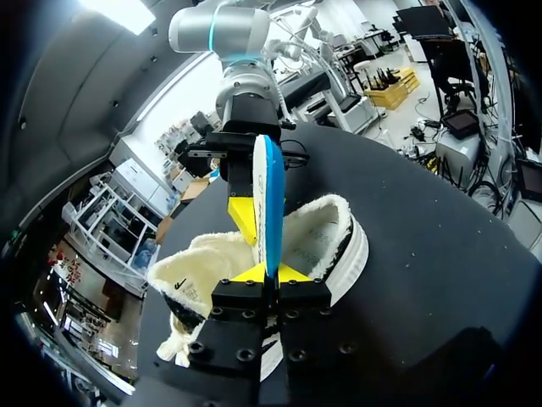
### How far from the blue-and-white insole at 268,194 is pixel 199,208? (in metres) Format: JSON
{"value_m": 0.516}

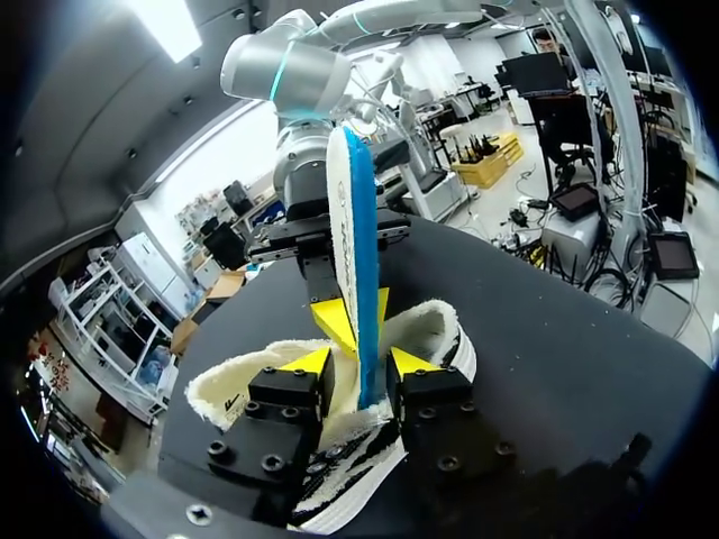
### How far from the blue insole at 357,225 is pixel 293,233? (in metres) Format: JSON
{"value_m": 0.099}

